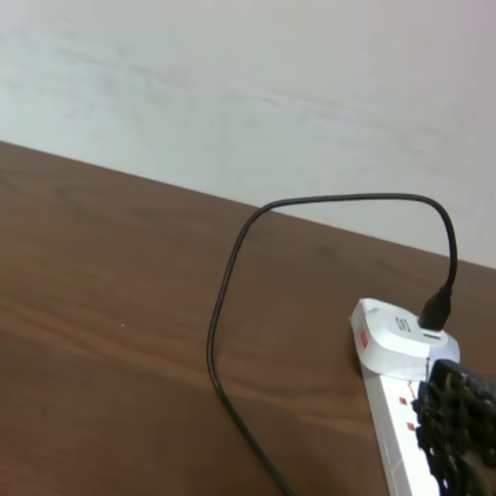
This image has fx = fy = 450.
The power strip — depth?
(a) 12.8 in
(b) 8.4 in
(a) 12.8 in
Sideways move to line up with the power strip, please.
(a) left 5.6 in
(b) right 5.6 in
(b) right 5.6 in
